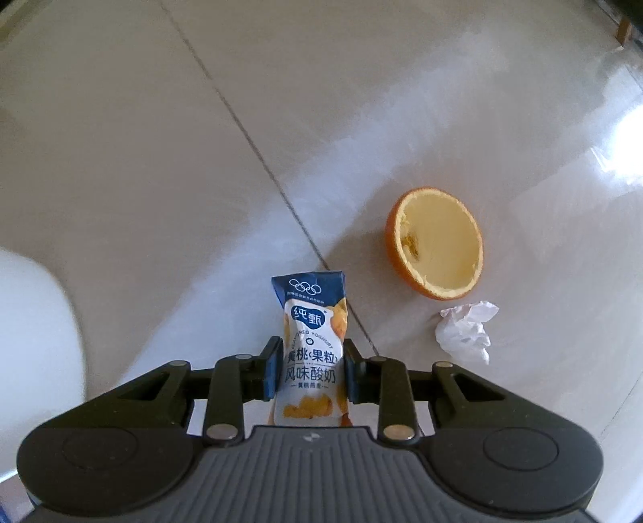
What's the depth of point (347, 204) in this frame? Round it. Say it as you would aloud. twenty-three centimetres
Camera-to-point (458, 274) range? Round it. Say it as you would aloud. twenty centimetres
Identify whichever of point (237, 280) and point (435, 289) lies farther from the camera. point (237, 280)
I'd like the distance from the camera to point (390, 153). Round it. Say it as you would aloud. twenty-three centimetres
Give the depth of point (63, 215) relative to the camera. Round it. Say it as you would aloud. twenty-five centimetres
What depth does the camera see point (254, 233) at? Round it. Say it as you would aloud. twenty-three centimetres
